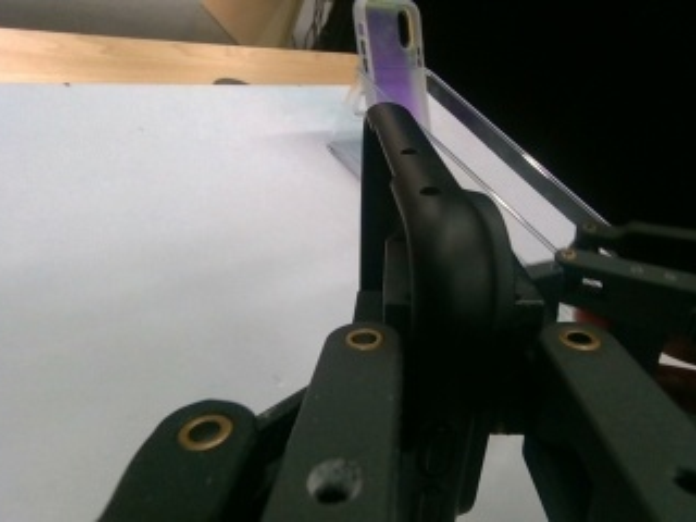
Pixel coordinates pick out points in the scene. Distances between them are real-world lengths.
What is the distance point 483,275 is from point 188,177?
0.905 ft

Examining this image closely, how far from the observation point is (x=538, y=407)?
7.6 centimetres

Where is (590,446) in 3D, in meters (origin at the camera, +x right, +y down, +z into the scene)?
(0.031, 0.023, 0.056)

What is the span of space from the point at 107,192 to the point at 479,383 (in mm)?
262

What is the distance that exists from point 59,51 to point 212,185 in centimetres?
19.2

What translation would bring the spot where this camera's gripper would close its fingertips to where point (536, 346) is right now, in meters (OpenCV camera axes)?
(0.011, 0.013, -0.032)

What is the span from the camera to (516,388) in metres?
0.082

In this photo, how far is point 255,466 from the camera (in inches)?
2.44

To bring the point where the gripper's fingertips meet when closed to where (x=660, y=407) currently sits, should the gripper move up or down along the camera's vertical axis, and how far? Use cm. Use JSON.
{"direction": "down", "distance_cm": 1.7}

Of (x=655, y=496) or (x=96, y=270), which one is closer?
(x=655, y=496)

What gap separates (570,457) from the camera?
0.064 meters

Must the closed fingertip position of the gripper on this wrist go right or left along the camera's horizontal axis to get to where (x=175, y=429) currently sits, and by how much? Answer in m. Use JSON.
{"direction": "left", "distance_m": 0.043}

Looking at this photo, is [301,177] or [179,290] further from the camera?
[301,177]

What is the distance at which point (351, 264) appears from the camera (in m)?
0.317

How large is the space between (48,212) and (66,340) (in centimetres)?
8.0

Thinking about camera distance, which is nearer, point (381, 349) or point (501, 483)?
point (381, 349)

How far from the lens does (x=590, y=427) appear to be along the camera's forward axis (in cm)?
5.6

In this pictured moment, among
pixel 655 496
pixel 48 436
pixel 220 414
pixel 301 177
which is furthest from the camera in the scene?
pixel 301 177

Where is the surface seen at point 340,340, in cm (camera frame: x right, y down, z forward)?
(-0.1, 1.3, 7.8)

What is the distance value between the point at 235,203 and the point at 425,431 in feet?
0.844

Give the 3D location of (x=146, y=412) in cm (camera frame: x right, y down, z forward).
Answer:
(-8.4, 6.3, 20.6)

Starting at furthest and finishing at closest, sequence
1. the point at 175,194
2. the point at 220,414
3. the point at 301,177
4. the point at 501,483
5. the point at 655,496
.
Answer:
the point at 301,177 > the point at 175,194 > the point at 501,483 > the point at 220,414 > the point at 655,496

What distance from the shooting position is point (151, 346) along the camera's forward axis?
0.227 meters

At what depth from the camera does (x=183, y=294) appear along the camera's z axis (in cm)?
25.2

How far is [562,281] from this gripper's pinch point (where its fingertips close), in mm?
82

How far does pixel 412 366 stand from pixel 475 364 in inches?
0.43

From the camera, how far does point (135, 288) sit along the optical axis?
245 millimetres
